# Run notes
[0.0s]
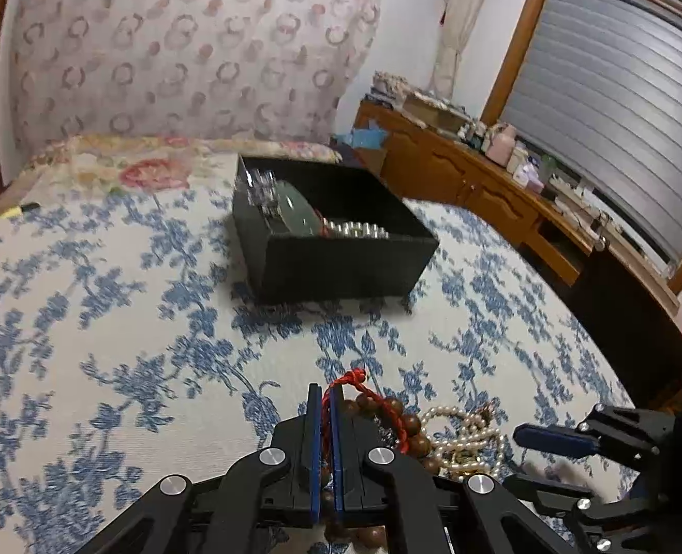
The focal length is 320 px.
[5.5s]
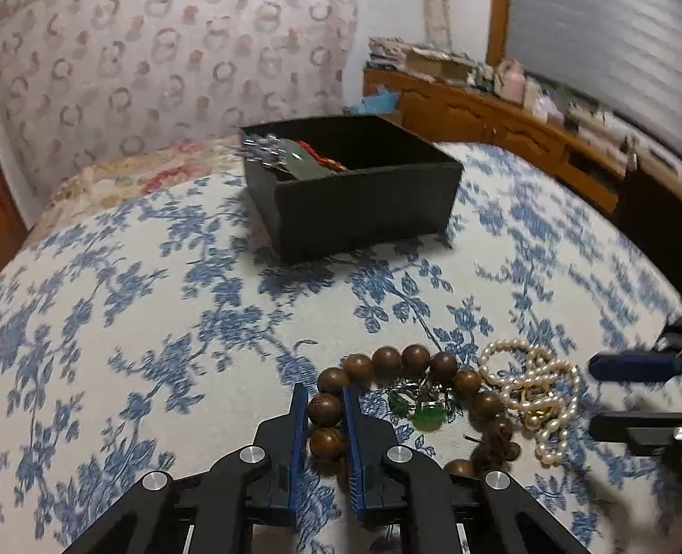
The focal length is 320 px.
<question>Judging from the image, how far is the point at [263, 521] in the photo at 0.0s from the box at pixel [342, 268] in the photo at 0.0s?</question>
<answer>~6.3 inches</answer>
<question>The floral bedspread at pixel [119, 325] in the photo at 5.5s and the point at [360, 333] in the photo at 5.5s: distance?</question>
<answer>~5.5 inches</answer>
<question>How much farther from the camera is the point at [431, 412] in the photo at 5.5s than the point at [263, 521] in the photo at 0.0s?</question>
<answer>2.7 inches</answer>
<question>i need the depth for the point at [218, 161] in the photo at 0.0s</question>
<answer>~41.5 inches</answer>
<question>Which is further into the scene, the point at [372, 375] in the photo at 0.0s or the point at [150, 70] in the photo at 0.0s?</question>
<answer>The point at [150, 70] in the photo at 0.0s</answer>
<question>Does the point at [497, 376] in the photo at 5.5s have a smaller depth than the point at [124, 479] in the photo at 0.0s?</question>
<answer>Nope</answer>
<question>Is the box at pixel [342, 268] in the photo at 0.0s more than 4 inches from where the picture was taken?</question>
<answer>Yep</answer>
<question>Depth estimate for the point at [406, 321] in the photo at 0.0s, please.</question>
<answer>~9.2 inches</answer>
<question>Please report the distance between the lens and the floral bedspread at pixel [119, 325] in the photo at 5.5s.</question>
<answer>~6.0 inches</answer>
